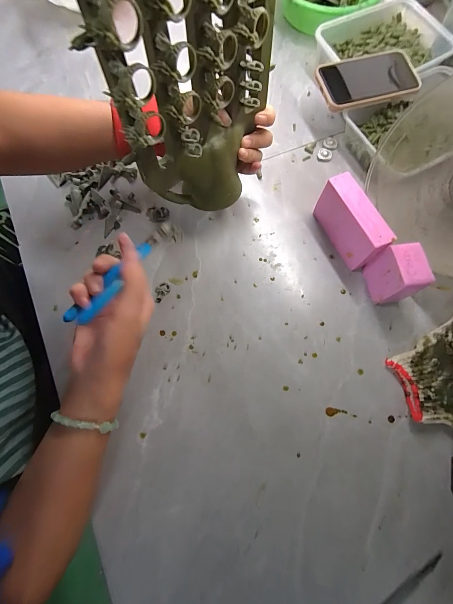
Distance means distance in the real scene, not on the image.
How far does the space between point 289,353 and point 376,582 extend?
24.0 cm

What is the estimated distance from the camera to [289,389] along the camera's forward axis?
0.339 m

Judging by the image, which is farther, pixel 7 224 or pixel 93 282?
pixel 7 224

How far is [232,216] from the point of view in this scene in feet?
1.356

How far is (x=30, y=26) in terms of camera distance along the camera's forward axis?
0.522 meters

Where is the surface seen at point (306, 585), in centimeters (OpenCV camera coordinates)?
(7.9, 27.9, 27.6)

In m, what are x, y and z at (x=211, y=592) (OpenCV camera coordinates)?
(-0.014, 0.286, 0.277)

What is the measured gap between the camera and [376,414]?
1.096 ft

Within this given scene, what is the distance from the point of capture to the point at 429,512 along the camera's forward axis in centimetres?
30.7

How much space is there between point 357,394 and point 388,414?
0.131 ft

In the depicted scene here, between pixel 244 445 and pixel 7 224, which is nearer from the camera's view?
pixel 244 445

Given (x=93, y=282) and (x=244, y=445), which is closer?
(x=93, y=282)

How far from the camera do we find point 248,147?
1.129 ft

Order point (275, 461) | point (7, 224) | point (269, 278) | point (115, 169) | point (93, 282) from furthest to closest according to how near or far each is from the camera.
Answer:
point (7, 224), point (115, 169), point (269, 278), point (275, 461), point (93, 282)

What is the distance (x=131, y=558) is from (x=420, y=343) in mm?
408

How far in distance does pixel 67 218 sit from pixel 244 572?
19.04 inches

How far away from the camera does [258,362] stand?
0.347 meters

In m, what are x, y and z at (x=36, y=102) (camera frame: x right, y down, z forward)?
(-0.209, -0.220, 0.309)

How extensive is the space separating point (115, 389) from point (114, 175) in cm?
33.0

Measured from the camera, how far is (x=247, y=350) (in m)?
0.352

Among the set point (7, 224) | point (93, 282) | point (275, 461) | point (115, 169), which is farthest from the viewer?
point (7, 224)

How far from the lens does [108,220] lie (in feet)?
1.341

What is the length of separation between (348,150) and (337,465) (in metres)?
0.464
